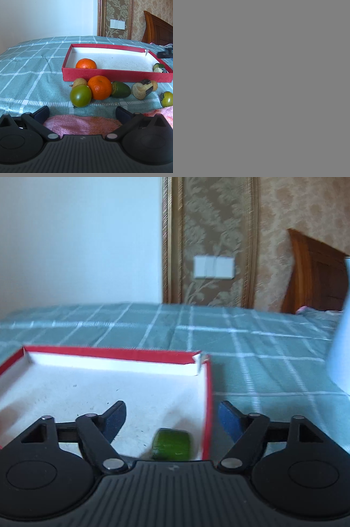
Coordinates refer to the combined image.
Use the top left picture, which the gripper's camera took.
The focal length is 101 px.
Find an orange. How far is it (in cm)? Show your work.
Position in the image: (86, 63)
Endpoints: (76, 63), (96, 63)
Apparent size = 96 − 76 = 20 px
Physical size ≈ 4.1 cm
Depth = focal length × physical size ÷ apparent size = 101 × 4.1 ÷ 20 = 20.7 cm
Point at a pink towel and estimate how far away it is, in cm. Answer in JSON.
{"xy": [82, 123], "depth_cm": 11.8}
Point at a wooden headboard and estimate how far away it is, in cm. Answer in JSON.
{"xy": [158, 28], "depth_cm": 88.4}
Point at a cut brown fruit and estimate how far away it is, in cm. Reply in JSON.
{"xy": [142, 89], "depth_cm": 16.1}
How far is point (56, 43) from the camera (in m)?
0.49
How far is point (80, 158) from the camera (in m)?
0.04
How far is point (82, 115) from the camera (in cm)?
14.9
